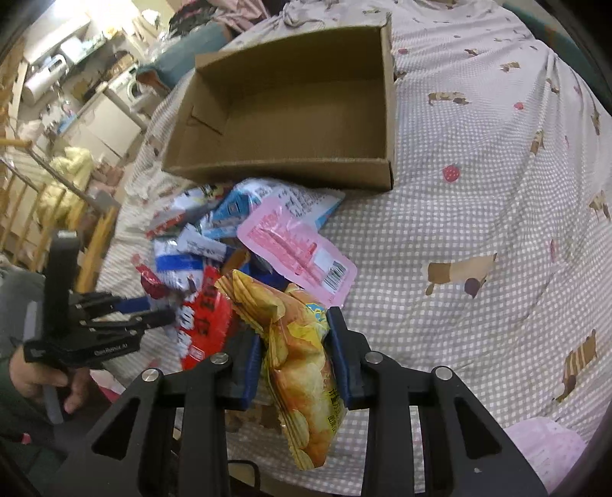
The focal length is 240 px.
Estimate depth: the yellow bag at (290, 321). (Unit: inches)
3.6
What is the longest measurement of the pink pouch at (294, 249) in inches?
4.3
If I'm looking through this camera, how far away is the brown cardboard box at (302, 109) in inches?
11.6
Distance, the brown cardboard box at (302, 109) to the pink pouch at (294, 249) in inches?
8.9
